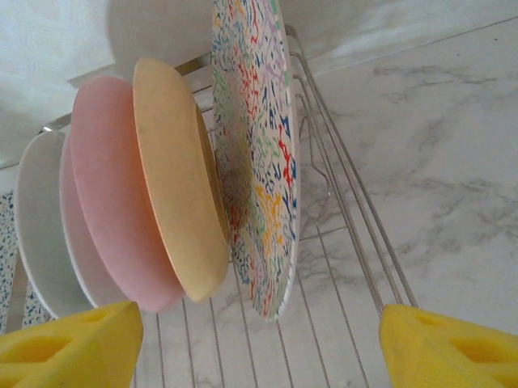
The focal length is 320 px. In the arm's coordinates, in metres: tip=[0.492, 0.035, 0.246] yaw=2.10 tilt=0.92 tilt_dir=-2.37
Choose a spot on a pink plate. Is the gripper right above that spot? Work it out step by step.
Pink plate: at (114, 197)
Where the gripper would land: (334, 340)
Error right in the picture ≈ -0.100 m
Error up in the picture ≈ 0.070 m
Picture right, in the arm's axes = (cos(yaw), sin(yaw)) = (cos(2.10), sin(2.10)) = (-0.505, 0.863)
Picture up, in the arm's axes = (-sin(yaw), cos(yaw)) = (-0.863, -0.505)
Move = error right * picture right + error up * picture up = -0.100 * (-0.505, 0.863) + 0.070 * (-0.863, -0.505) = (-0.010, -0.122) m
New position = tip + move = (0.492, 0.035) + (-0.010, -0.122) = (0.482, -0.087) m
Distance to move = sqrt((-0.010)^2 + (-0.122)^2) = 0.122 m
Lined up (within 0.02 m)? 0.122 >= 0.02, so no
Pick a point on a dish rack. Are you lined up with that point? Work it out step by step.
Dish rack: at (213, 355)
Where the gripper would land: (334, 340)
Error right in the picture ≈ -0.120 m
Error up in the picture ≈ -0.013 m
Picture right, in the arm's axes = (cos(yaw), sin(yaw)) = (cos(2.10), sin(2.10)) = (-0.505, 0.863)
Picture up, in the arm's axes = (-sin(yaw), cos(yaw)) = (-0.863, -0.505)
Move = error right * picture right + error up * picture up = -0.120 * (-0.505, 0.863) + (-0.013) * (-0.863, -0.505) = (0.072, -0.097) m
New position = tip + move = (0.492, 0.035) + (0.072, -0.097) = (0.564, -0.062) m
Distance to move = sqrt(0.072^2 + (-0.097)^2) = 0.121 m
Lined up (within 0.02 m)? 0.121 >= 0.02, so no
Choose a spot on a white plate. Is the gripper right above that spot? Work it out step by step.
White plate: at (44, 252)
Where the gripper would land: (334, 340)
Error right in the picture ≈ -0.182 m
Error up in the picture ≈ 0.052 m
Picture right, in the arm's axes = (cos(yaw), sin(yaw)) = (cos(2.10), sin(2.10)) = (-0.505, 0.863)
Picture up, in the arm's axes = (-sin(yaw), cos(yaw)) = (-0.863, -0.505)
Move = error right * picture right + error up * picture up = -0.182 * (-0.505, 0.863) + 0.052 * (-0.863, -0.505) = (0.047, -0.183) m
New position = tip + move = (0.492, 0.035) + (0.047, -0.183) = (0.539, -0.148) m
Distance to move = sqrt(0.047^2 + (-0.183)^2) = 0.189 m
Lined up (within 0.02 m)? 0.189 >= 0.02, so no
